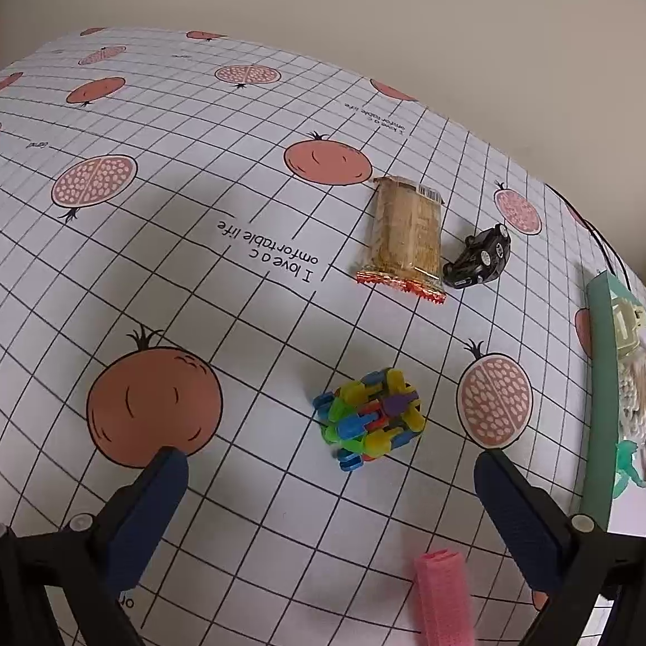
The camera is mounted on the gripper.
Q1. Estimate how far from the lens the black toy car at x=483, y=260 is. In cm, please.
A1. 19.4 cm

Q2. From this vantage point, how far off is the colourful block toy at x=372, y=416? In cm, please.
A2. 14.1 cm

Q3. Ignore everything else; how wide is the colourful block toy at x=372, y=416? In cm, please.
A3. 4.7 cm

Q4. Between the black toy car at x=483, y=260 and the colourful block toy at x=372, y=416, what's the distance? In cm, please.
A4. 12.7 cm

